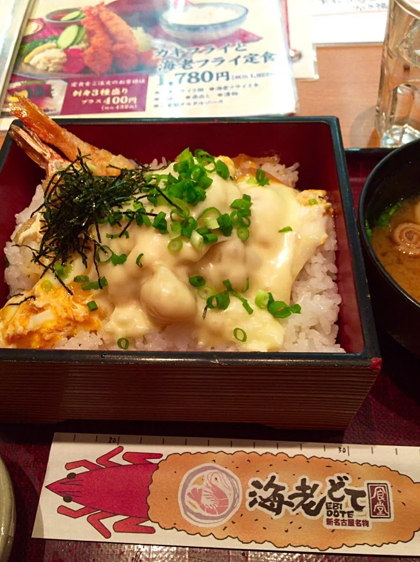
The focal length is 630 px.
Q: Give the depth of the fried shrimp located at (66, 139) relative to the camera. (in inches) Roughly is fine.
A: 12 inches
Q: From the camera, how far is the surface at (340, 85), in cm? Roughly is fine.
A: 39 centimetres
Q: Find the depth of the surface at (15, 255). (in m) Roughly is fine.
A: 0.29 metres
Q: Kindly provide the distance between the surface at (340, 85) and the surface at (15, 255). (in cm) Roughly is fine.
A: 22 centimetres
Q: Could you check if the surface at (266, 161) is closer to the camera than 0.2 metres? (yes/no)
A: no
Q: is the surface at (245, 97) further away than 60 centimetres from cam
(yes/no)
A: no
